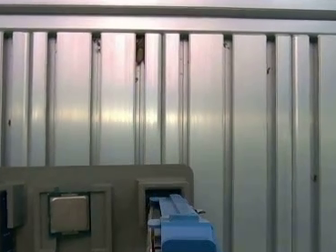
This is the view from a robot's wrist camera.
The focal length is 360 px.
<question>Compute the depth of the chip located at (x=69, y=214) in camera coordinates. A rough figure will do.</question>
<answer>31 centimeters</answer>
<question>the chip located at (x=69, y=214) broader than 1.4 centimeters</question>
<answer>yes</answer>
